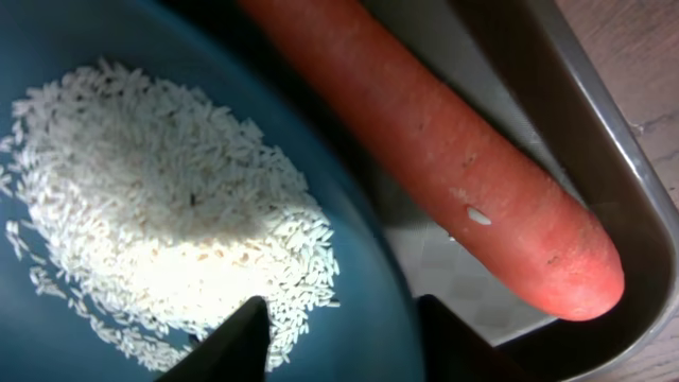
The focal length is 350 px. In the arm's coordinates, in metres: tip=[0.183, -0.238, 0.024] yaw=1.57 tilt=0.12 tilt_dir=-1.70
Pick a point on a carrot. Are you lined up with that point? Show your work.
Carrot: pixel (536, 238)
Spot straight below the gripper: (347, 264)
Error right in the picture ≈ 0.047 m
Error up in the picture ≈ 0.027 m
Picture right, in the arm's axes = (cos(yaw), sin(yaw)) = (cos(1.57), sin(1.57)) = (0.001, 1.000)
Picture up, in the arm's axes = (-sin(yaw), cos(yaw)) = (-1.000, 0.001)
Move = error right × picture right + error up × picture up = 0.047 × (0.001, 1.000) + 0.027 × (-1.000, 0.001) = (-0.027, 0.047) m
Goal = tip + move = (0.183, -0.238) + (-0.027, 0.047) = (0.156, -0.191) m
Distance to move = √((-0.027)² + 0.047²) = 0.054 m
Lined up (within 0.02 m)? 0.054 ≥ 0.02, so no
